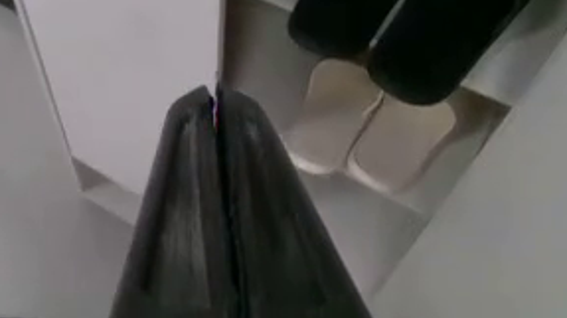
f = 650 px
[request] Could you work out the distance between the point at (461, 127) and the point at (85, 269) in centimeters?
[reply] About 73.5 cm
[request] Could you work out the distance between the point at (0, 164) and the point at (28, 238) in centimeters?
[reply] About 18.2 cm
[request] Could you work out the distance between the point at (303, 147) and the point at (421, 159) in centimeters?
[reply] About 13.8 cm
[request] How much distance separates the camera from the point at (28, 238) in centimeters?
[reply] About 120.3 cm
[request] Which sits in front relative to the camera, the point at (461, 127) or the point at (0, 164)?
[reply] The point at (461, 127)
